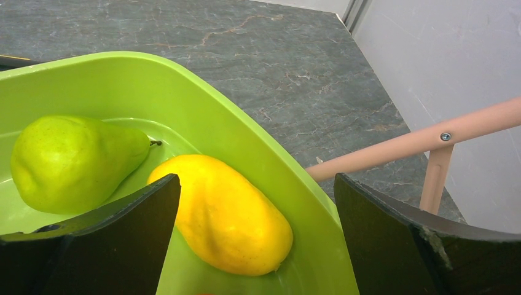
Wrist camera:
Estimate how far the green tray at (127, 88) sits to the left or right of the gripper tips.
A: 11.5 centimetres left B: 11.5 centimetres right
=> A: 11.5 centimetres left
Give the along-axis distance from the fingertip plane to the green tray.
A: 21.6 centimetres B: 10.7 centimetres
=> B: 10.7 centimetres
